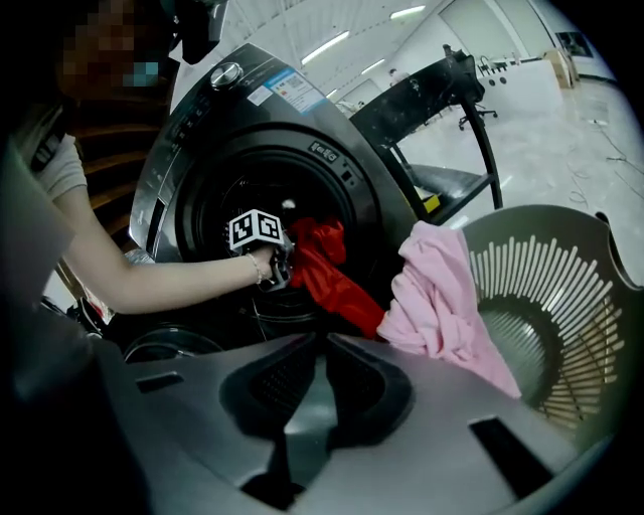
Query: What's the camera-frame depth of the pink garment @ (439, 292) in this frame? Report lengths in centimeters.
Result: 19.1 centimeters.
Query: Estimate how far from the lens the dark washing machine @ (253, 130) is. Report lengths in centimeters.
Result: 21.3 centimeters.
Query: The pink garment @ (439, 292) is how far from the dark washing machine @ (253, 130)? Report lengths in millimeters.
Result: 416 millimeters.
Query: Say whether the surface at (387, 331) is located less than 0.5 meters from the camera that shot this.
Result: Yes.
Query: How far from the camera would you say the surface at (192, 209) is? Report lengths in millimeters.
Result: 260 millimeters.
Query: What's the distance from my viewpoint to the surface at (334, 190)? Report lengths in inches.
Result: 11.8 inches.
